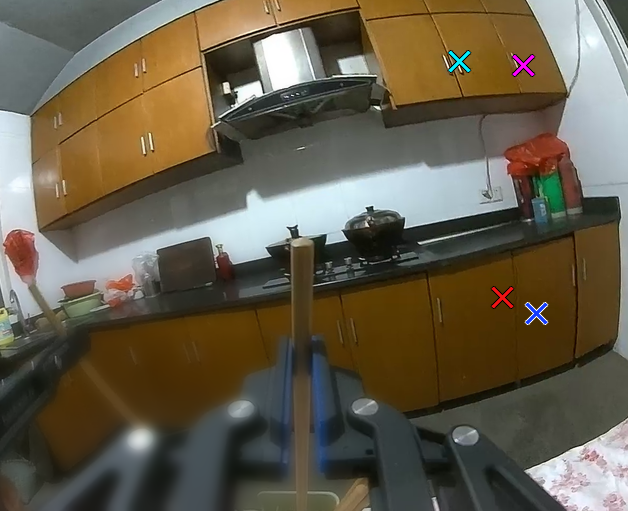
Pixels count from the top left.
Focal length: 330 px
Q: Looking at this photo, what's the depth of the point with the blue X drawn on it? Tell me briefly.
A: Roughly 1.28 m from the viewpoint.
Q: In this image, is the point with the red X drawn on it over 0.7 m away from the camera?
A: yep
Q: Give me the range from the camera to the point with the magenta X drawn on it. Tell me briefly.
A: Depth: 1.32 m.
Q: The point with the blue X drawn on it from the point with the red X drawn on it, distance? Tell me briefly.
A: They're about 0.23 m apart.
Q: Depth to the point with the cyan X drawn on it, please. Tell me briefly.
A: Roughly 1.38 m from the viewpoint.
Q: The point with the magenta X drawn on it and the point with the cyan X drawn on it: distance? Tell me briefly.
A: The distance is about 0.42 m.
